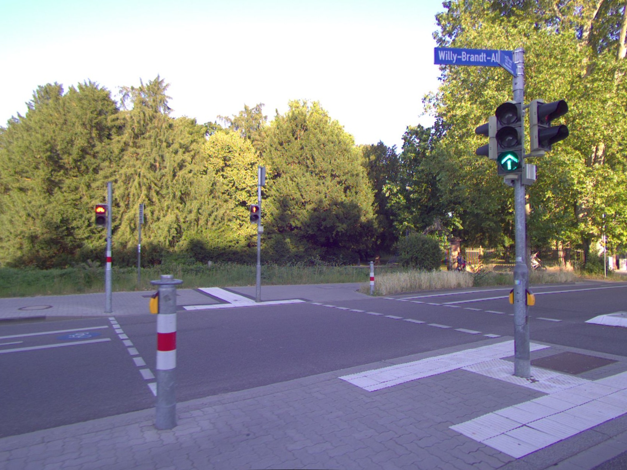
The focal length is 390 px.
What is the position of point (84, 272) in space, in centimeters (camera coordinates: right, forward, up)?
(-878, 1436, -139)

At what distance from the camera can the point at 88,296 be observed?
11951mm

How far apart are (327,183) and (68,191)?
21.4 meters

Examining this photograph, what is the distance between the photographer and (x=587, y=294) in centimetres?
1369

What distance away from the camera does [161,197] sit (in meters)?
31.9

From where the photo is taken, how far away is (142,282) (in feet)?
50.1

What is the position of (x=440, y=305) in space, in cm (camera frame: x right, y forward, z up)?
(349, 1079, -187)

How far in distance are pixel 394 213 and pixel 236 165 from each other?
2692 centimetres

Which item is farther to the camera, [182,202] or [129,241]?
[182,202]

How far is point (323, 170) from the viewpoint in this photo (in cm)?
3562

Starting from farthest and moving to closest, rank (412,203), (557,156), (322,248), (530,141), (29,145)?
(412,203)
(322,248)
(29,145)
(557,156)
(530,141)

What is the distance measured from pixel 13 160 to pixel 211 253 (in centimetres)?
1584

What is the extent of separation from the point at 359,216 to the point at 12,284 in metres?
28.1

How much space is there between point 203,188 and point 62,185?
11210 millimetres

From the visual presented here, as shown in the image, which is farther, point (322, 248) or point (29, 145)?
point (322, 248)

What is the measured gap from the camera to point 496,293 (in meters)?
13.8

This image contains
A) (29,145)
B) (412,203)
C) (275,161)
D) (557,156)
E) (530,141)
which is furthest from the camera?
(412,203)

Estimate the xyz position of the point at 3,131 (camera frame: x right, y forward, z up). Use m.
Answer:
(-29.56, 35.61, 9.54)

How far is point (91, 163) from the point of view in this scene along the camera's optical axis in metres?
30.9

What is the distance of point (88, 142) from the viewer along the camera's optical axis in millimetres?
32022

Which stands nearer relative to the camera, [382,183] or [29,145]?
[29,145]

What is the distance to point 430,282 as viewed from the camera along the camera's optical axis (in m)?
16.4

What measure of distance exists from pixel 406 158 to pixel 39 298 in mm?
40032
